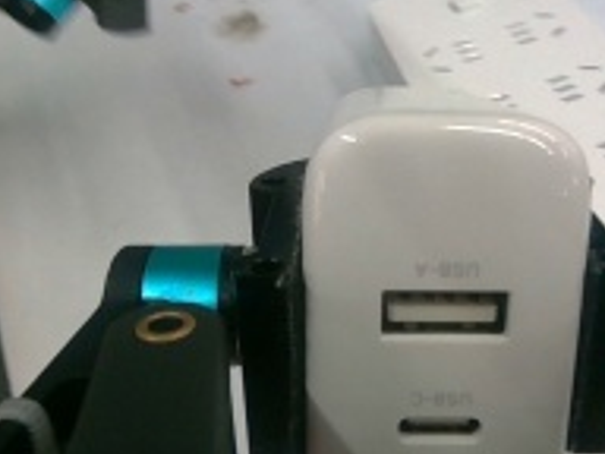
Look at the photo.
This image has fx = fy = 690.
The range from the camera to the spot at (386, 64) is 32.7 centimetres.
The picture puts the spot at (61, 411) at a depth of 7.9 centimetres.
The distance from the camera to the spot at (518, 294) is 8.4 centimetres.
The distance between the lens and the spot at (455, 449) is 8.9 centimetres.
